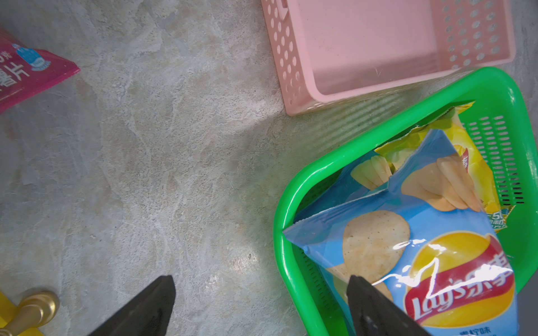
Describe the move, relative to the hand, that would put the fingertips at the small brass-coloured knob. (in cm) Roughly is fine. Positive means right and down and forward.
(-21, +10, +4)
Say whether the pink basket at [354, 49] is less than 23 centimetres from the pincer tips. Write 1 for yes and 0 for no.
0
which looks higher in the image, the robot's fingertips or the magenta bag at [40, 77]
the magenta bag at [40, 77]
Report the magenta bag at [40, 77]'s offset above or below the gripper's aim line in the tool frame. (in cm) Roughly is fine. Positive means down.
-8
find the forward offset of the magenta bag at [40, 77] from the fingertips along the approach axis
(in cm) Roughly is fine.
11
